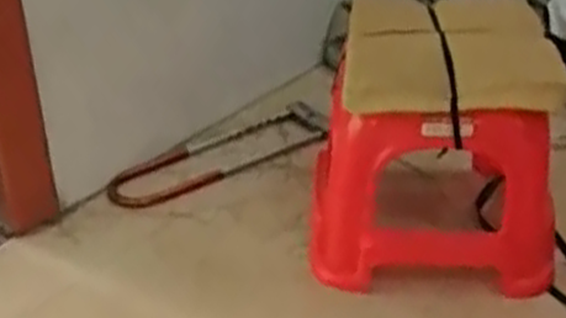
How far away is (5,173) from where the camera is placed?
120.3 cm

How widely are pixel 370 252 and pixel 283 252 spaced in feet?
0.452

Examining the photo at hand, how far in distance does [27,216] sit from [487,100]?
25.18 inches

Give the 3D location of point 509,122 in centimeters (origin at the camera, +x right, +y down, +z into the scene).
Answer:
(26.0, -4.1, 105.8)

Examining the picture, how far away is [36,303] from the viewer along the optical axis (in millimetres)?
1095

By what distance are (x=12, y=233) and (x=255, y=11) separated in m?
0.701

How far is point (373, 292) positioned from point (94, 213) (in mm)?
427

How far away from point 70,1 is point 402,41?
0.468 meters

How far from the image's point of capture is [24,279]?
1.134m

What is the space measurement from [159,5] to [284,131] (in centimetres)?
28.9

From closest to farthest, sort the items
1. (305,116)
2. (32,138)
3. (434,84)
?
(434,84), (32,138), (305,116)

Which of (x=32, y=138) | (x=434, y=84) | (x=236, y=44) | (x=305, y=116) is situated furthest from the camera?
(x=236, y=44)

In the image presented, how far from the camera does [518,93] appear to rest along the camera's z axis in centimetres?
105.6

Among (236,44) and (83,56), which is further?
(236,44)

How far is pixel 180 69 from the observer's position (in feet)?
5.067

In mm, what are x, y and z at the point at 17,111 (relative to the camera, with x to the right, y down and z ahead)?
(-352, -63, 1185)

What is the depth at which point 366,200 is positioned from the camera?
1.090 meters

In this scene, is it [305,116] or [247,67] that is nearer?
[305,116]

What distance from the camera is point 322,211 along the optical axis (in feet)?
3.725

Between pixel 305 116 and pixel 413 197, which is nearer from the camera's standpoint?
pixel 413 197

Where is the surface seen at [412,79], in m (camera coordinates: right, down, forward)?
(0.148, -0.091, 1.052)

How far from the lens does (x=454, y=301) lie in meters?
1.093

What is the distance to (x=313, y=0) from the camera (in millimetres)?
1873
